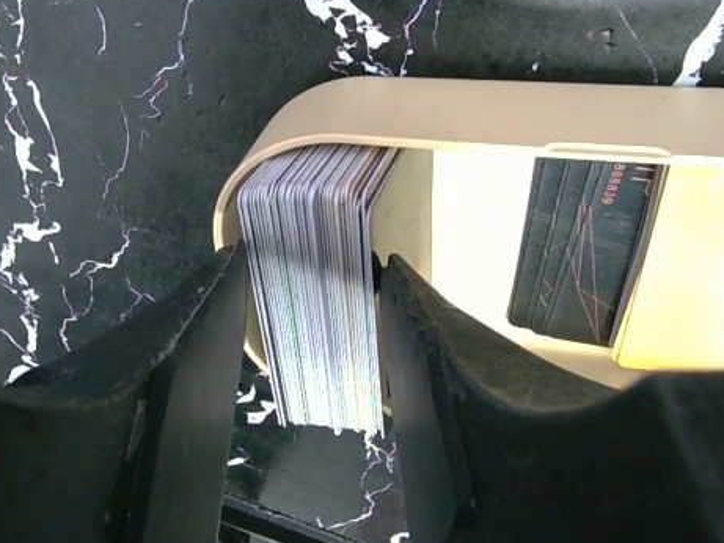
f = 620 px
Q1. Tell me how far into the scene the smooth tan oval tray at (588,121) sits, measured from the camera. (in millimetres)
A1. It's 138 millimeters away.

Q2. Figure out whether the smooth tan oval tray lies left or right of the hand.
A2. Right!

